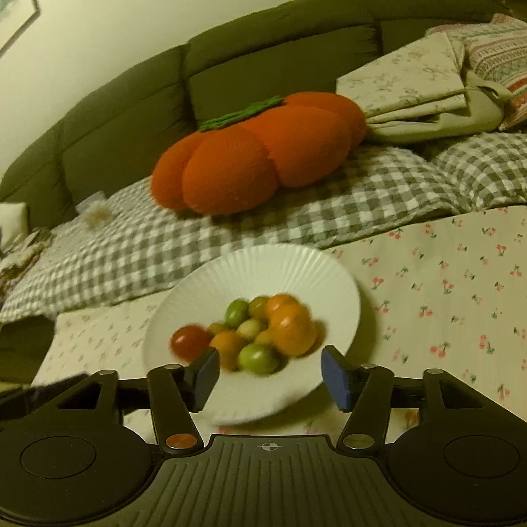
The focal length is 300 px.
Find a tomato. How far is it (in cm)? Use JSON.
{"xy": [190, 341], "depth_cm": 26.1}
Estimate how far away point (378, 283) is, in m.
0.305
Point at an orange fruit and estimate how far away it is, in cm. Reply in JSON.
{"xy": [294, 332], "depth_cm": 23.5}
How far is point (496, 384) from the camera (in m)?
0.175
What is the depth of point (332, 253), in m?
0.350
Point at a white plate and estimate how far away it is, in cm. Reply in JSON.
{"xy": [300, 271], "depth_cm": 31.4}
